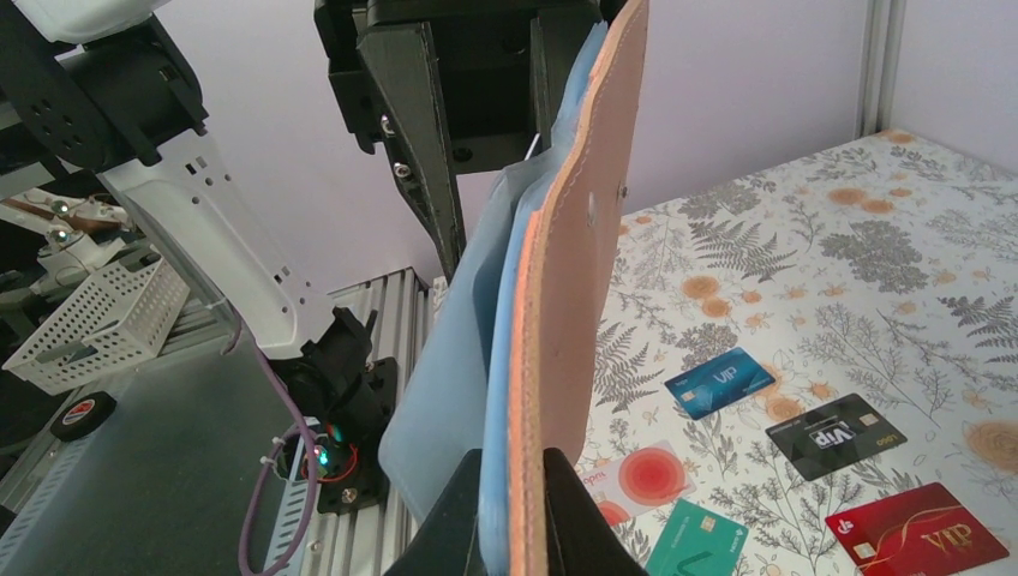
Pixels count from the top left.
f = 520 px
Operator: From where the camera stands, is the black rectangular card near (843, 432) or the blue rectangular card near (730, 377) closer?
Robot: The black rectangular card.
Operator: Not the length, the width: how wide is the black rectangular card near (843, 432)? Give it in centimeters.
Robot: 5.3cm.
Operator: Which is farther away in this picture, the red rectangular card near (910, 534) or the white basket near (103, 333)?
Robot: The white basket.
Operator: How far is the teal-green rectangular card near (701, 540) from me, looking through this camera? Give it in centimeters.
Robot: 37.9cm.
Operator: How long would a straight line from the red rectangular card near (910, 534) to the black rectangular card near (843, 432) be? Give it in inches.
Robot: 3.3in.
